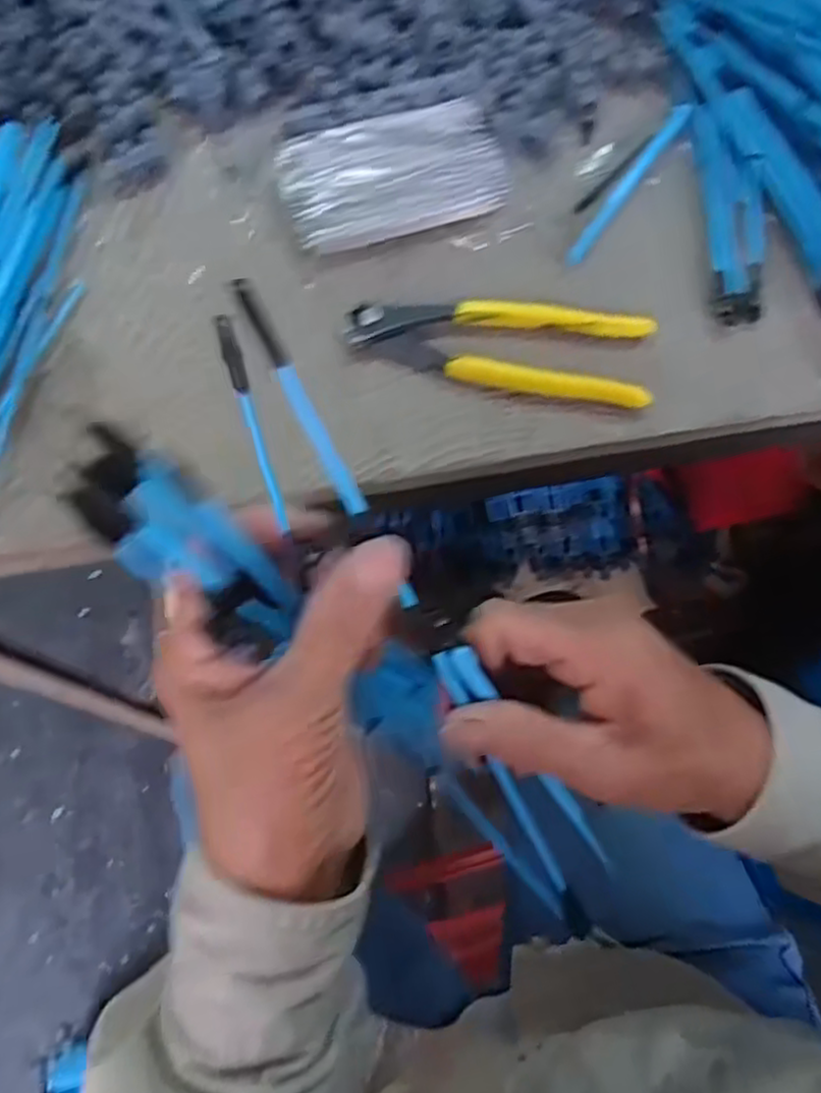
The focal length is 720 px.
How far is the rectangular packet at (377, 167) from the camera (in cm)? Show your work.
Edges: (281, 202), (501, 147)
Real span parallel to the image plane ≈ 13.8 cm
Apparent span = √((501 − 281)² + (202 − 147)²) = 227 px
Distance = focal length × real span / apparent span = 720 × 13.8 / 227 = 43.8 cm
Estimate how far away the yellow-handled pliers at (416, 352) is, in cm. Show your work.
Edges: (350, 349), (642, 386)
Real span parallel to the image plane ≈ 15.8 cm
Apparent span = √((642 − 350)² + (386 − 349)²) = 294 px
Distance = focal length × real span / apparent span = 720 × 15.8 / 294 = 38.7 cm
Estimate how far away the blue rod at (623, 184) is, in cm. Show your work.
Edges: (690, 104), (567, 263)
Real span parallel to the image plane ≈ 12.0 cm
Apparent span = √((690 − 567)² + (263 − 104)²) = 201 px
Distance = focal length × real span / apparent span = 720 × 12.0 / 201 = 43.0 cm
